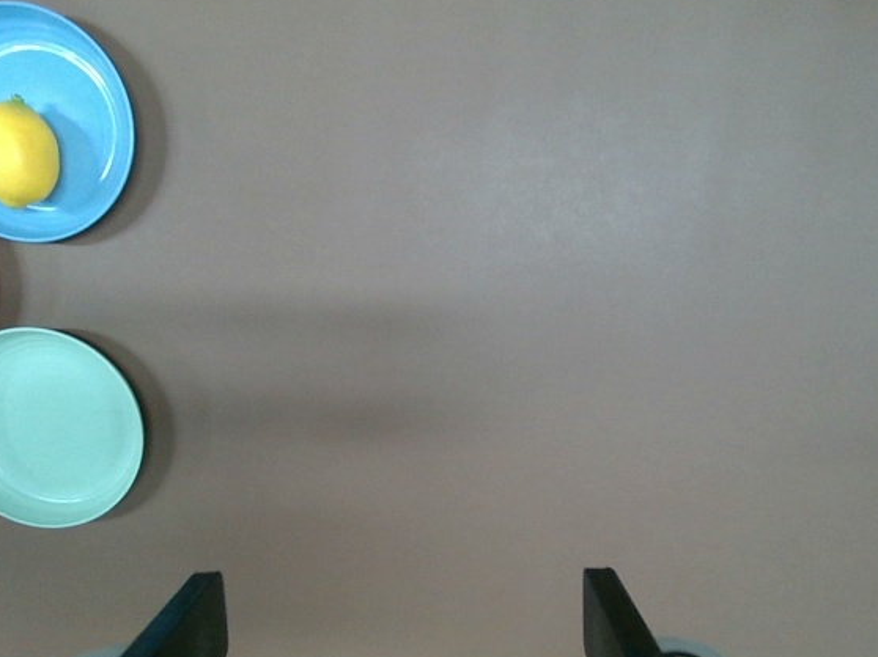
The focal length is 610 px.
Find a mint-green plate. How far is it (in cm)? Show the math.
Location: (41, 431)
Edge pixels: (41, 329), (41, 525)
Size in the image = 525 - 329 = 196 px
True size ≈ 19.7 cm
Depth = focal length * true size / size in the image = 610 * 19.7 / 196 = 61.3 cm
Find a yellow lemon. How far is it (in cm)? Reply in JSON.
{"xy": [13, 157], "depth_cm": 49.6}
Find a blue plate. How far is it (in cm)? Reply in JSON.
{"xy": [3, 47], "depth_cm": 52.8}
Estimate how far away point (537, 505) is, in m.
0.60
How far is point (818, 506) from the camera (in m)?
0.59
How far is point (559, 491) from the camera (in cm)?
59.5
